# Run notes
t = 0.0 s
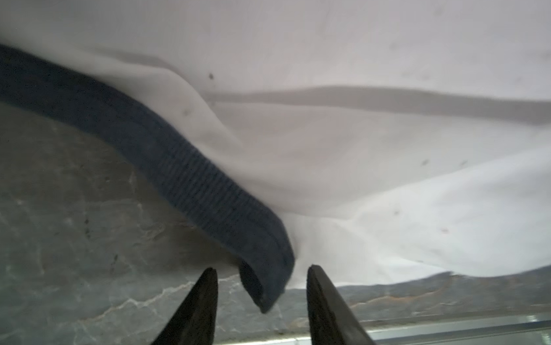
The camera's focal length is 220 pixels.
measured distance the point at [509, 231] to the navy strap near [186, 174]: 7 inches.
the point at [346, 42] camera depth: 3 inches.
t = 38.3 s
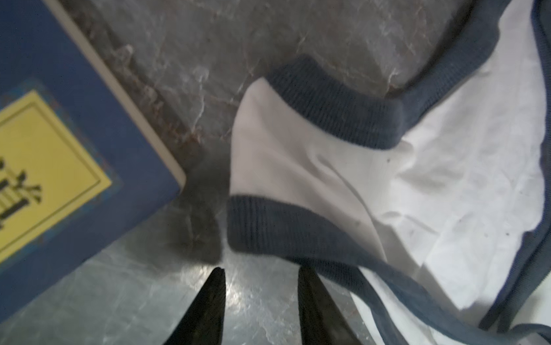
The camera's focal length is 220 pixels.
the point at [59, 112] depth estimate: 2 inches.
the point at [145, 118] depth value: 3 inches.
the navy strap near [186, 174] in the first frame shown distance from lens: 3 inches.
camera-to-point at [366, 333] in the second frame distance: 6 inches.
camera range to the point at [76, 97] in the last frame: 2 inches.
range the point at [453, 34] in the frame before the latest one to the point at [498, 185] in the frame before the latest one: 3 inches.
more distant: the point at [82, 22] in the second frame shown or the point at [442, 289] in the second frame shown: The point at [442, 289] in the second frame shown.
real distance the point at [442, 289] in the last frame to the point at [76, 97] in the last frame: 8 inches.
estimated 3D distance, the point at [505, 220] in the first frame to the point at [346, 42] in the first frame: 5 inches.
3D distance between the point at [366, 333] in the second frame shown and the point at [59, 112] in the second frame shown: 7 inches.
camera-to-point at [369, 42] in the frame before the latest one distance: 3 inches.
